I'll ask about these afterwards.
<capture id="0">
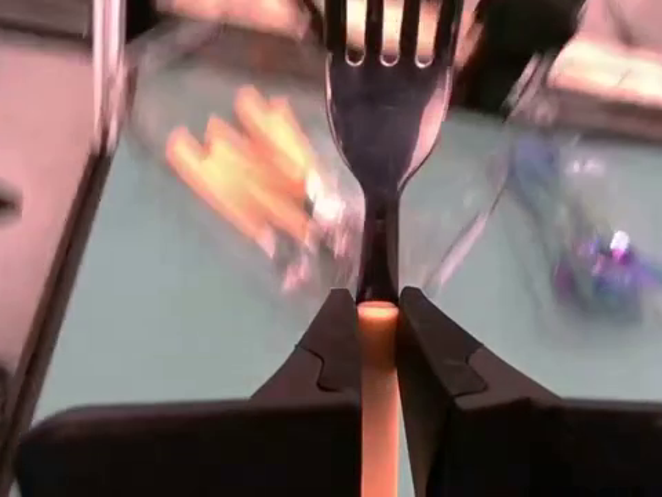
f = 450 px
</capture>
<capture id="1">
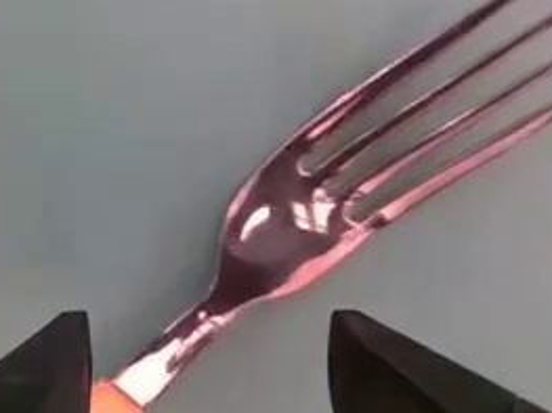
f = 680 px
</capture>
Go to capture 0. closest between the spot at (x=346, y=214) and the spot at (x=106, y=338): spot at (x=106, y=338)
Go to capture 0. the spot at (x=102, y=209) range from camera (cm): 36.0
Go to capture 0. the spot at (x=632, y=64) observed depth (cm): 61.6
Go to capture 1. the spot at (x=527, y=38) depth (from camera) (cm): 12.7
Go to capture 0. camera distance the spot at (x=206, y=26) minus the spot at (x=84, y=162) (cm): 8.4
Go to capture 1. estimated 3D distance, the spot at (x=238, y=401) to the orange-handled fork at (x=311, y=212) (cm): 4.2
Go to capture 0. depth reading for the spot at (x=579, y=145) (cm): 52.2
